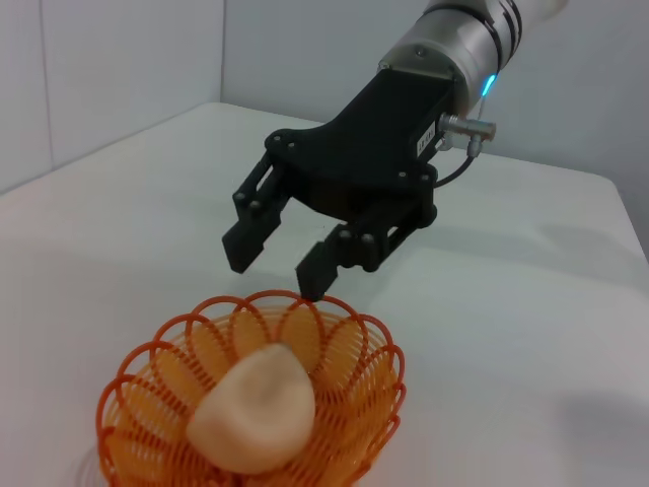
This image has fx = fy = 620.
pixel [524, 245] distance from viewpoint:
56 cm
which farther pixel [26, 324] vs pixel [285, 451]:
pixel [26, 324]
z offset pixel [140, 72] from pixel [117, 410]:
38 cm
pixel [616, 409] depth:
37 cm
depth reading for pixel [627, 310]:
48 cm
pixel [616, 409]–pixel [140, 72] distance:
54 cm
